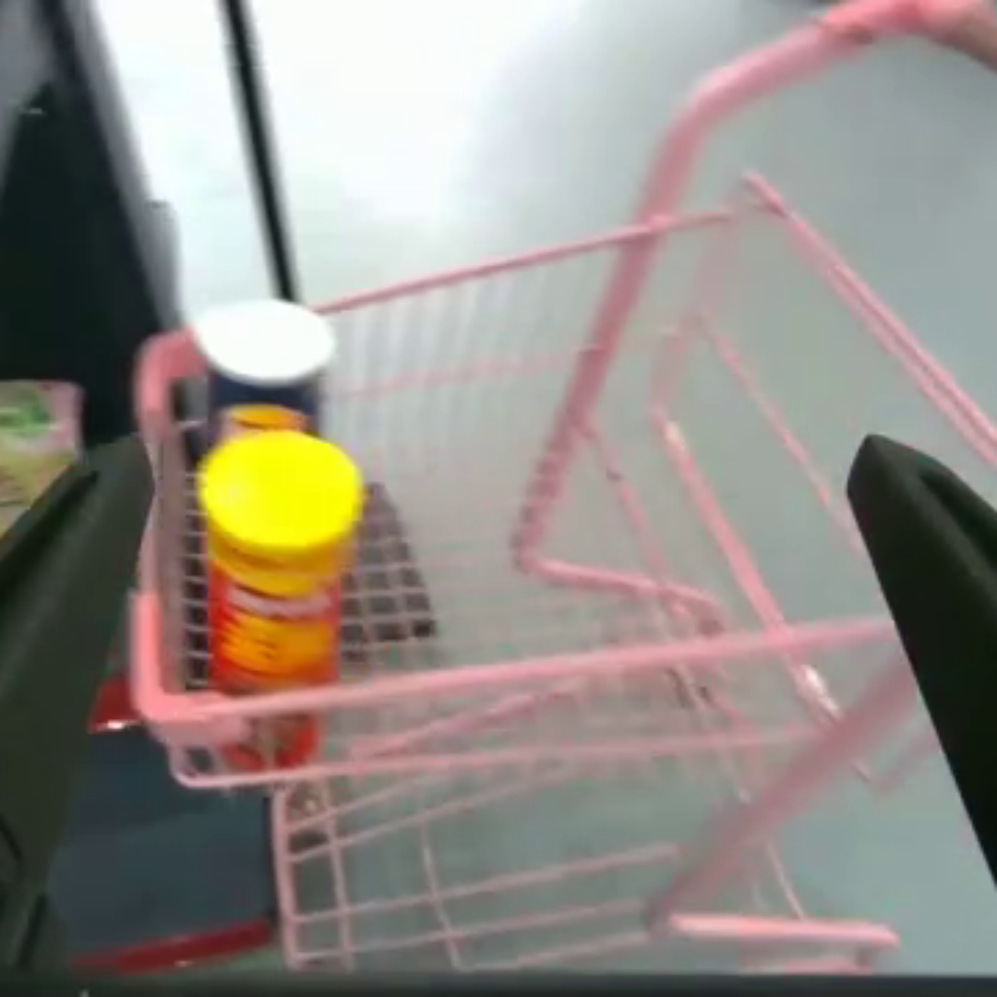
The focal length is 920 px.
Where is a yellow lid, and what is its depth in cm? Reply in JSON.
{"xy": [278, 483], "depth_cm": 40.0}
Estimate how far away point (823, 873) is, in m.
1.08
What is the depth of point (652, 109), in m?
2.50
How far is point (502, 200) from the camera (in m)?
2.21
